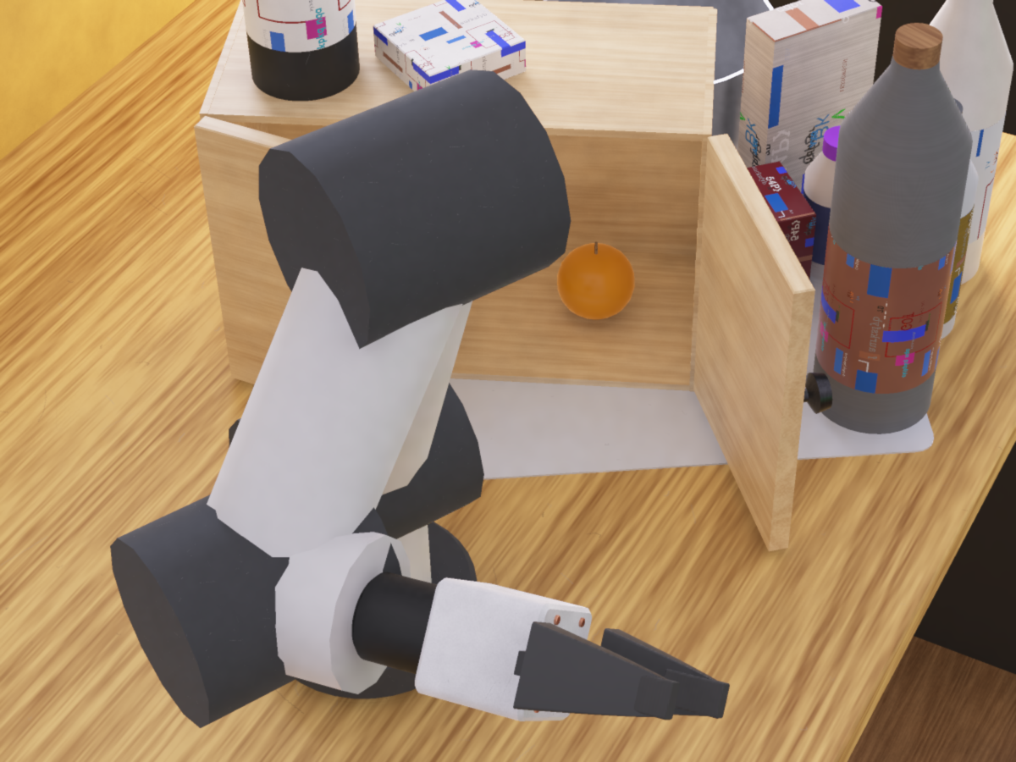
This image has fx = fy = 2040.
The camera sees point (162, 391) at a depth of 1.5 m.
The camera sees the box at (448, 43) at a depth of 1.4 m.
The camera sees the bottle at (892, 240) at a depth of 1.4 m.
